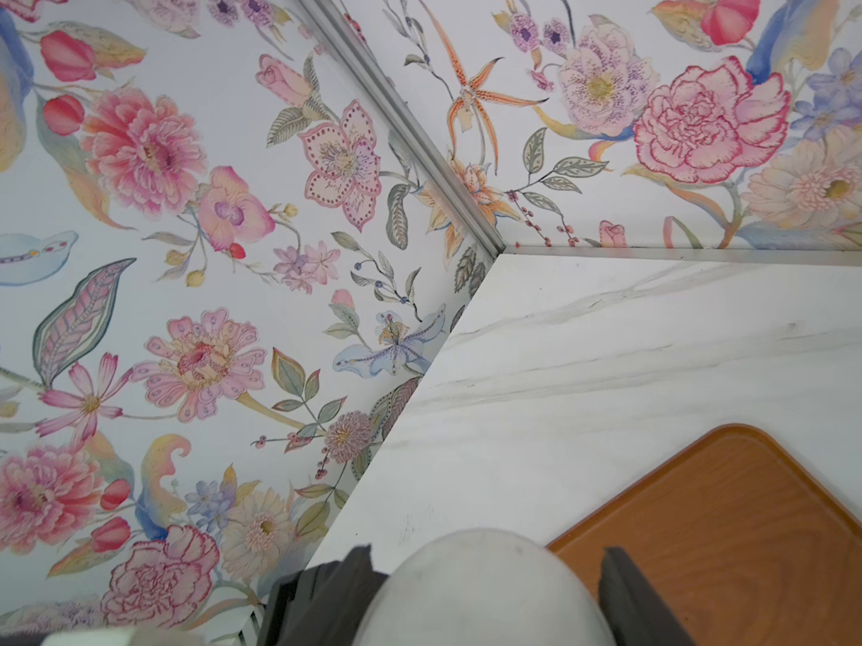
The tray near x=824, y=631 is the target. How far do I shift sideways and vertically to align in centimeters? Reply in plain English. Answer: Slide 24.3 cm right and 21.4 cm down.
how far ahead along the gripper direction is the tray
Measure in centimeters. Reply in plain English. Answer: 11.6 cm forward.
